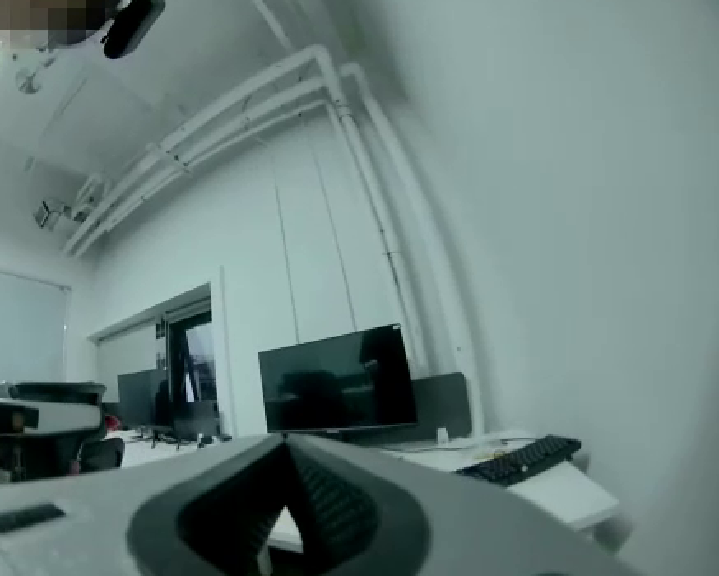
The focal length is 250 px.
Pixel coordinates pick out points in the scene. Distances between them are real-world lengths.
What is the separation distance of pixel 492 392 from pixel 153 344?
2.345m

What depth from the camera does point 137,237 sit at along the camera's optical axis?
5.883ft

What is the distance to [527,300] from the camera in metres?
0.914

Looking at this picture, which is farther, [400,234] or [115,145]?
[115,145]

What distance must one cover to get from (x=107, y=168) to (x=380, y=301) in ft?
10.171

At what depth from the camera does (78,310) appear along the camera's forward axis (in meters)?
1.621

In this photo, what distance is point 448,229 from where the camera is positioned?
1.211 m

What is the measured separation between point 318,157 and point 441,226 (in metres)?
0.871

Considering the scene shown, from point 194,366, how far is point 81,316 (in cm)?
179.2

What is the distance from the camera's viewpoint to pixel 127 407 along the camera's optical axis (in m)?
1.034

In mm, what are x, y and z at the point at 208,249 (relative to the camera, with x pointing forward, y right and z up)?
(1510, -1028, 294)

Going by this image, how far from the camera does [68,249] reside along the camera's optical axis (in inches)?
60.29

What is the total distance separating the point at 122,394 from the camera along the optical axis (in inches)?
41.80

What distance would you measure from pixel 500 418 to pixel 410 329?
544 mm

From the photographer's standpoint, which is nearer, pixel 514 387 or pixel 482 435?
pixel 482 435

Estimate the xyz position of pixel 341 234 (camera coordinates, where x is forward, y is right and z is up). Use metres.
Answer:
(1.320, -0.090, 0.284)

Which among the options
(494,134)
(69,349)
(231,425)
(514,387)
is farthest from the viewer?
(69,349)

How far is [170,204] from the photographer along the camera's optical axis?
1.765 meters

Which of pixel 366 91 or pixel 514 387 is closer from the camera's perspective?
pixel 514 387

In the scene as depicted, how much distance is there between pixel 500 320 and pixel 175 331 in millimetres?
2198

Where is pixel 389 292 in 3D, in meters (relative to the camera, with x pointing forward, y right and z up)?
(1.091, 0.127, -0.017)

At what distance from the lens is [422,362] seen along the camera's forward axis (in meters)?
1.016

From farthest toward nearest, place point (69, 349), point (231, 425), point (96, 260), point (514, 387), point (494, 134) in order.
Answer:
point (96, 260) → point (69, 349) → point (231, 425) → point (514, 387) → point (494, 134)
